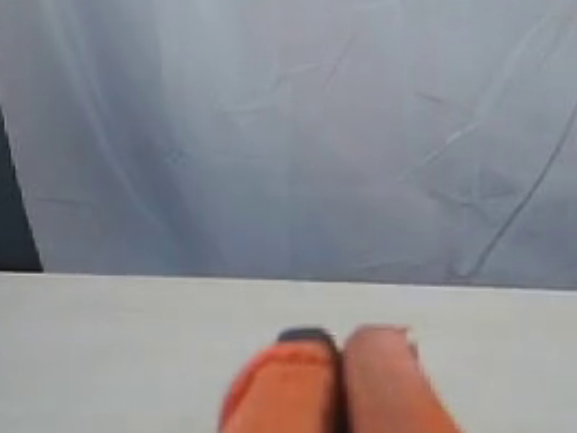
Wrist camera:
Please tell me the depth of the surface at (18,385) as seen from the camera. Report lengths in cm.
Estimated at 67.2 cm.
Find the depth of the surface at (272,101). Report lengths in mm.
The camera is 870 mm from the surface at (272,101).
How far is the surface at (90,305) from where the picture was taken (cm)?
Roughly 75.1 cm.
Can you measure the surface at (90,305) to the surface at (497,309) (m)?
It's about 0.280 m.
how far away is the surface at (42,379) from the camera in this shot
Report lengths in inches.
I'd say 26.7 in.
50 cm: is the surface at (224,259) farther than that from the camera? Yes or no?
yes
